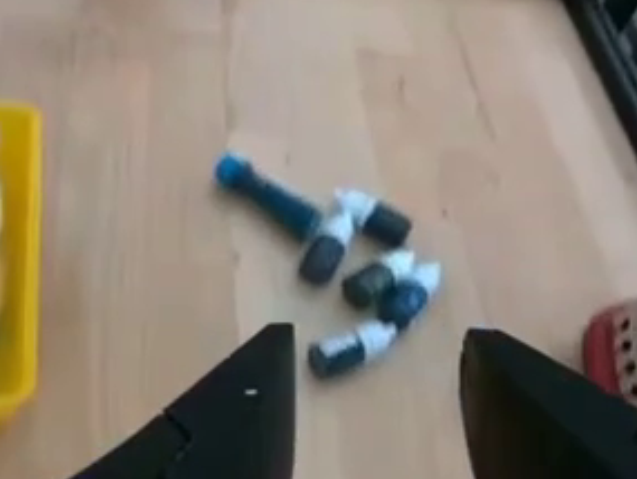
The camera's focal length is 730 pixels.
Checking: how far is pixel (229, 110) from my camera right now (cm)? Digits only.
43.5
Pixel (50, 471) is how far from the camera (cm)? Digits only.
29.4
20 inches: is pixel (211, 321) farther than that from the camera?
no
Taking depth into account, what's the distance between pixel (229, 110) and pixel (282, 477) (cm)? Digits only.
36.5
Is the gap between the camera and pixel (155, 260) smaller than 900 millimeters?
yes
